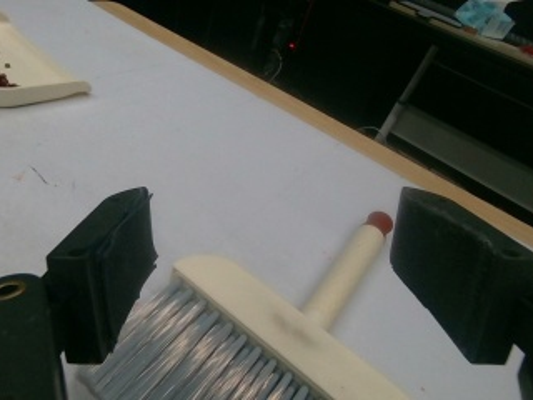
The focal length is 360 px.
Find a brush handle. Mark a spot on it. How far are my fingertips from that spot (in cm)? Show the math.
Where the fingertips would meet: pixel (272, 220), depth ~ 11.2 cm
Brush handle: pixel (323, 305), depth ~ 22.1 cm
Ahead = object depth - fingertip depth = 22.1 - 11.2 = 10.9 cm
Right of the fingertips ~ 4.0 cm
Down from the fingertips ~ 5.8 cm
Total distance = sqrt(ahead**2 + right**2 + down**2) = sqrt(10.9**2 + 4.0**2 + 5.8**2) = 13.0 cm
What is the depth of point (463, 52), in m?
0.94
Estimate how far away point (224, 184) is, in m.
0.31
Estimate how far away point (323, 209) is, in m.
0.32
